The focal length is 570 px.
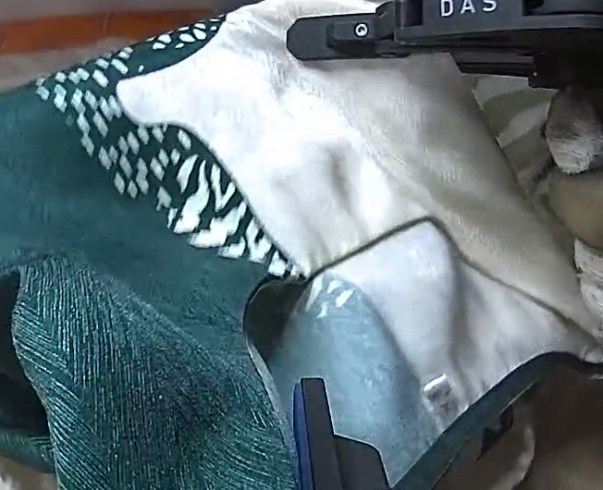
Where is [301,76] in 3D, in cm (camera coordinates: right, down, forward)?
(0.0, -5.8, 18.9)

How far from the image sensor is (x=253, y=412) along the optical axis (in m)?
0.101

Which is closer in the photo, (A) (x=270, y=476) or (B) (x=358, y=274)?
(A) (x=270, y=476)

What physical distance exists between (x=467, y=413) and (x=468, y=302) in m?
0.039

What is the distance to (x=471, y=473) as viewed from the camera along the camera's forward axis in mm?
161

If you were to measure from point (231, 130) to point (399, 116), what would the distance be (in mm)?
54

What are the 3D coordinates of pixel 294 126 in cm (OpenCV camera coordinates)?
(-0.2, -3.8, 18.2)

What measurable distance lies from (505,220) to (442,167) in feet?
0.093

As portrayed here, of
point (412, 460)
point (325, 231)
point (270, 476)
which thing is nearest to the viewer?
point (270, 476)

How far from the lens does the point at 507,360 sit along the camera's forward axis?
0.173m

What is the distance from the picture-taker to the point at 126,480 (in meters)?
0.079

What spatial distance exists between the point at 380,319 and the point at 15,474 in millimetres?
106

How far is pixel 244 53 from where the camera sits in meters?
0.190

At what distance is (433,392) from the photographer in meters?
0.153

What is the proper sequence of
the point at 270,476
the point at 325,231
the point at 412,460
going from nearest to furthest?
the point at 270,476, the point at 412,460, the point at 325,231

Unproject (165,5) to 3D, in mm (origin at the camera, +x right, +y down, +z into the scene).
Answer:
(-114, -204, 443)

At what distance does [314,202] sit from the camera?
0.174 metres

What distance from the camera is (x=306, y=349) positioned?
15.0 centimetres

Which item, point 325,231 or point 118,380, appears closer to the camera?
point 118,380

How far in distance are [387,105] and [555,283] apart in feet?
0.274

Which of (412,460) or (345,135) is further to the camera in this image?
(345,135)

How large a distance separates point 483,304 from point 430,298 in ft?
0.079

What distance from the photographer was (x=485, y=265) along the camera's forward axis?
18.6cm
